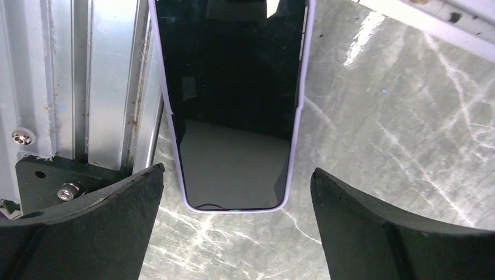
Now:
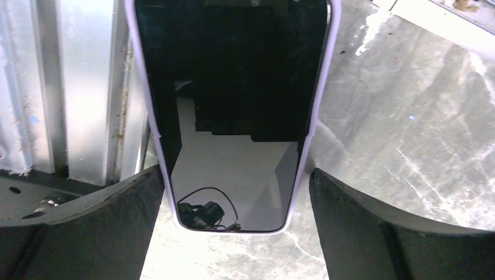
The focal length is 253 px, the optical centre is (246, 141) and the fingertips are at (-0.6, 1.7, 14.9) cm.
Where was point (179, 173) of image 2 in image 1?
[187, 151]
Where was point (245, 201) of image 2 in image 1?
[246, 177]
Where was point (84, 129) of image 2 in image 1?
[104, 118]
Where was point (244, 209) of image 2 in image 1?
[246, 185]
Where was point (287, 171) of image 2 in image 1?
[283, 147]
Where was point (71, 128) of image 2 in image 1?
[92, 116]
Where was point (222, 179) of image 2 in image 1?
[225, 156]
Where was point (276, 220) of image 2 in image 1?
[275, 195]
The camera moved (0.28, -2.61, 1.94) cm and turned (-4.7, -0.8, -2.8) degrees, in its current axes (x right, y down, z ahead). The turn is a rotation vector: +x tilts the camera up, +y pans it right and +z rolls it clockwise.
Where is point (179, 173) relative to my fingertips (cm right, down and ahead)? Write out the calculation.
Match in image 1: (187, 151)
Lens distortion: small
Corrected for the turn = (187, 151) rotated by (4.7, 0.8, 2.8) degrees = (191, 127)
Disparity in y = 127 − 173 = -46 px
Pixels from centre = 127 − 141 = -14 px
Depth = (focal length × move down − pixels from centre × move ahead) ÷ disparity = (253 × (-2.61) − (-14) × 1.94) ÷ (-46) = (-660.33 − (-27.16)) ÷ (-46) = -633.17 ÷ (-46) = 13.8 cm
Right of the camera = (x − centre x) × depth ÷ focal length = (179 − 246) × 13.8 ÷ 253 = -3.7 cm
Down from the camera = (y − centre y) × depth ÷ focal length = (173 − 141) × 13.8 ÷ 253 = 1.7 cm
From the fingertips = (right, down, depth) − fingertips = (-3.7, 1.7, 13.8) − (-0.6, 1.7, 14.9) = (-3.1, 0.0, -1.1) cm
Between the fingers? maybe
